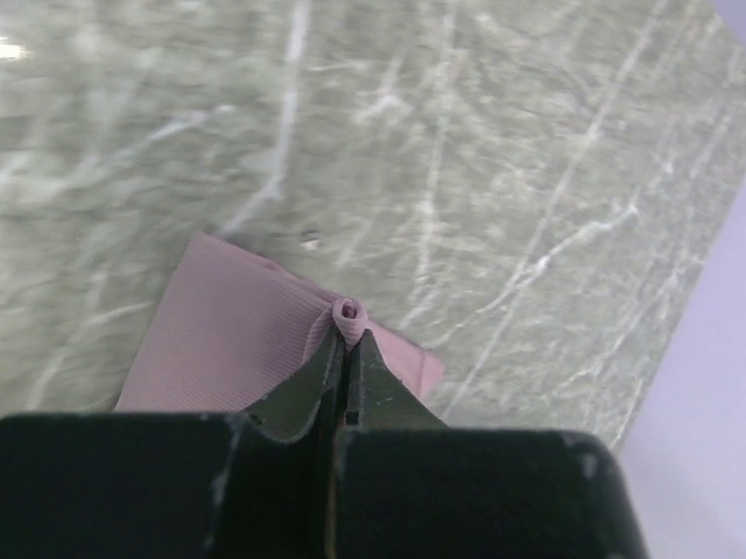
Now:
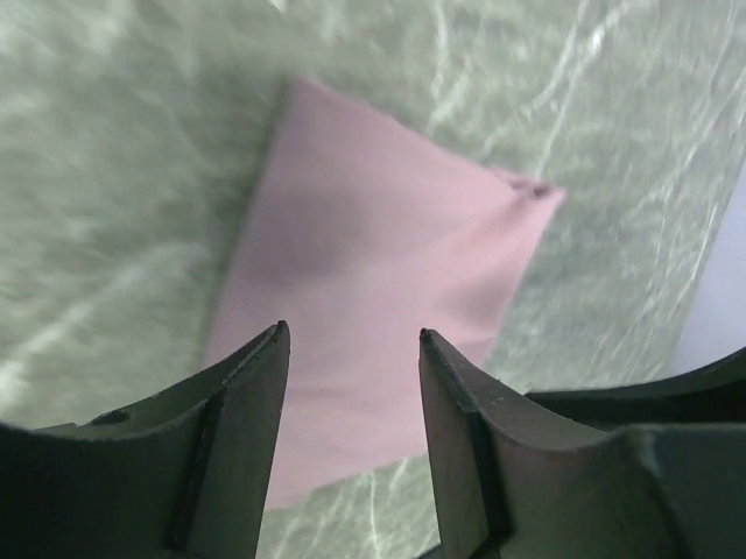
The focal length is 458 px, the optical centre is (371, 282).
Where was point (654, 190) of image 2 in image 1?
[585, 368]
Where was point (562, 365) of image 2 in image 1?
hidden
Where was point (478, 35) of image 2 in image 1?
[450, 263]
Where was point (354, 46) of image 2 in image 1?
[358, 272]
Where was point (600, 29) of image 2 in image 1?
[546, 257]
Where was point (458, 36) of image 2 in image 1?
[435, 264]
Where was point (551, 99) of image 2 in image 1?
[503, 304]
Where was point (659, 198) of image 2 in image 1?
[589, 373]
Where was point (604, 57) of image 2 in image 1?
[547, 276]
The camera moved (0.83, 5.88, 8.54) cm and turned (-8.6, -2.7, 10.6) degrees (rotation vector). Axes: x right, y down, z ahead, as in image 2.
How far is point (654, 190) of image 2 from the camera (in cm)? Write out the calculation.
Match in image 1: (585, 368)
Lens distortion: small
Corrected for the turn = (585, 368) rotated by (8.6, 2.7, -10.6) degrees = (616, 257)
Disparity in y = 257 − 190 = 67 px
Pixels from centre = 257 − 282 = -25 px
Depth = (focal length × move down − pixels from centre × move ahead) ÷ disparity = (458 × 5.88 − (-25) × 8.54) ÷ 67 = (2693.04 − (-213.5)) ÷ 67 = 2906.54 ÷ 67 = 43.4 cm
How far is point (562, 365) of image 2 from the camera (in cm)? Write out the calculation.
Match in image 1: hidden, so can't triangulate
Depth ≈ 44.4 cm
